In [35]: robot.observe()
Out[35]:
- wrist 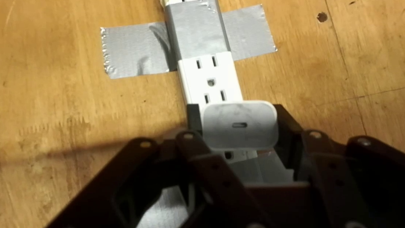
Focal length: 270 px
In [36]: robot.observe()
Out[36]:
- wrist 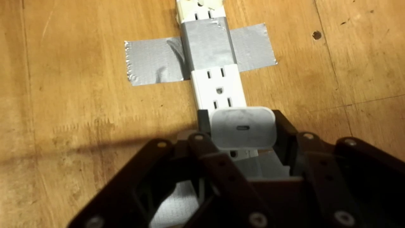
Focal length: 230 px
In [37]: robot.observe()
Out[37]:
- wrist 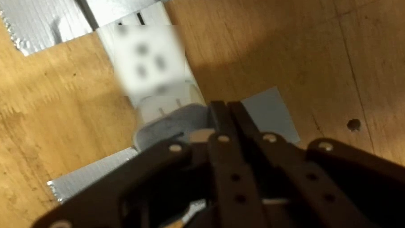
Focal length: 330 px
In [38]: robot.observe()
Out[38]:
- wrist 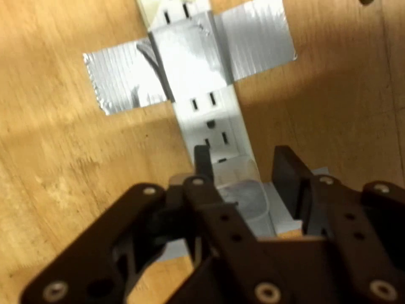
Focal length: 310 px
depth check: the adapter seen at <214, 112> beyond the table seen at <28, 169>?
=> no
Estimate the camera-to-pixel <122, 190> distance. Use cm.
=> 26.1cm
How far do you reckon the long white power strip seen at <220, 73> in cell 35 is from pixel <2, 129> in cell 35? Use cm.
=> 18.2cm
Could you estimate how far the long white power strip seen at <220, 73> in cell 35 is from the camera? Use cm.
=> 20.9cm
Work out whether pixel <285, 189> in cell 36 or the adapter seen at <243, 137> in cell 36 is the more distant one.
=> the adapter seen at <243, 137> in cell 36
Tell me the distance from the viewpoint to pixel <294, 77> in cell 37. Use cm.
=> 23.9cm
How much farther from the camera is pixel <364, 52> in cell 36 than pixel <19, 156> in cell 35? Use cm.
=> 3.7cm
